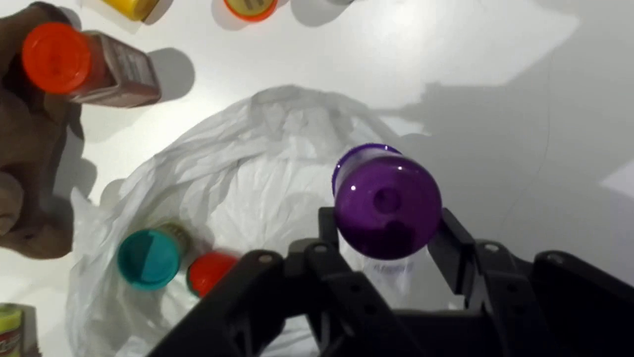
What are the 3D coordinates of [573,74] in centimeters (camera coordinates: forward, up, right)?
(34.3, 10.0, 24.1)

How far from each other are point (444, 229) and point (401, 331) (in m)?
0.078

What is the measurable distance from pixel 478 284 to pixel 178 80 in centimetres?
31.6

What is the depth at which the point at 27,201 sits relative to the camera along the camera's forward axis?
0.973ft

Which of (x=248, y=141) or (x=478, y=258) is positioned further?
(x=248, y=141)

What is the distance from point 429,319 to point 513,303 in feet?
0.069

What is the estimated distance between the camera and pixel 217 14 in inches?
13.01

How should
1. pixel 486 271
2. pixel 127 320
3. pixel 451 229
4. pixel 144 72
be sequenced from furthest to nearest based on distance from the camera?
pixel 127 320, pixel 144 72, pixel 451 229, pixel 486 271

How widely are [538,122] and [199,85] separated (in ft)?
1.064

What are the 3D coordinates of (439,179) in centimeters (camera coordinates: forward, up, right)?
(35.7, 0.2, 11.9)

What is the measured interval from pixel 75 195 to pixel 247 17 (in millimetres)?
216

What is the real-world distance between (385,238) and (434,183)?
1.16 inches

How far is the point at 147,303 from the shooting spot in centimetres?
35.0

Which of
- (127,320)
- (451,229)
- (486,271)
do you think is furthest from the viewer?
(127,320)

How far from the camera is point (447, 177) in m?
0.357

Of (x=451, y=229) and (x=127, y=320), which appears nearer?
(x=451, y=229)

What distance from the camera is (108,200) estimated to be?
1.158 ft

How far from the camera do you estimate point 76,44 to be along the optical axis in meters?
0.231

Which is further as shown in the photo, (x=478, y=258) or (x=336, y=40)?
(x=336, y=40)

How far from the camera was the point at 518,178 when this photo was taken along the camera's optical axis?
0.359 metres

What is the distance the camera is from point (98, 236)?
0.937ft

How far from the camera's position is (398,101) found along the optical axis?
344 millimetres

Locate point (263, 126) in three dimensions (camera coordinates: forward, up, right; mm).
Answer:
(312, 46, -47)
